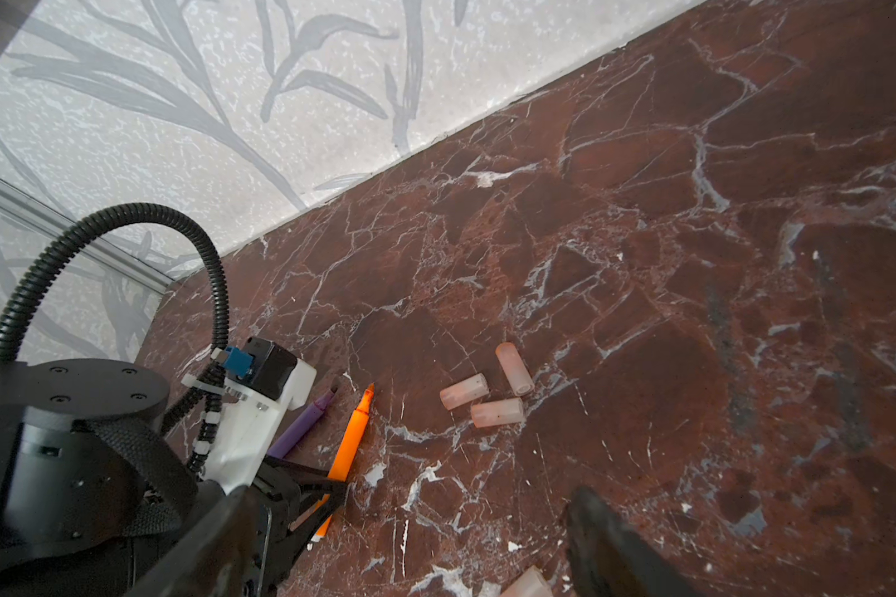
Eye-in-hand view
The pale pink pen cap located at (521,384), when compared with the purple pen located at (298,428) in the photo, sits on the right.
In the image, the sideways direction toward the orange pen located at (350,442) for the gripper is left.
